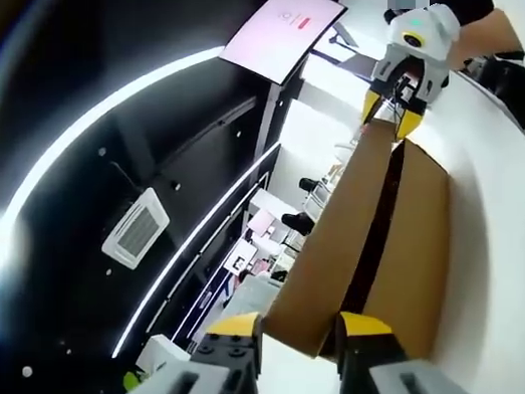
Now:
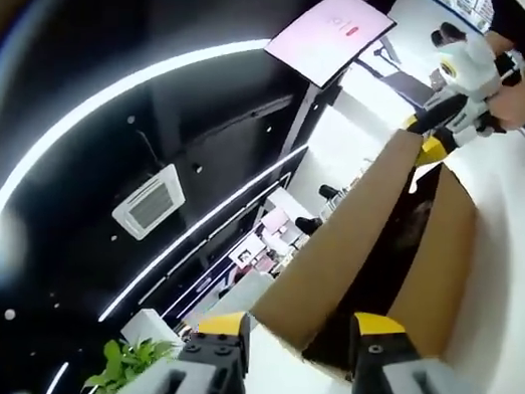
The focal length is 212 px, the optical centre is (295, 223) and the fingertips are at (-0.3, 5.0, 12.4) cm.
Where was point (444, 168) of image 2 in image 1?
[408, 143]
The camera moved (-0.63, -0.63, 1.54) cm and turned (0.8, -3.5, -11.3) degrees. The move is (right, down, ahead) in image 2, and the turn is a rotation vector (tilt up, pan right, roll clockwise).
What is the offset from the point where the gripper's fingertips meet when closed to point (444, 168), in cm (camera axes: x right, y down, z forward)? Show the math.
Same point in image 1: (408, 143)
Lens distortion: too large to triangulate
Depth by eye: about 23.3 cm
Right of the camera: about 20.6 cm
Down from the camera: about -7.6 cm
From the fingertips = (right, down, depth) - fingertips = (20.6, -7.6, 23.3) - (-0.3, 5.0, 12.4) = (20.9, -12.6, 10.9) cm
Would the fingertips close on that exact spot? no
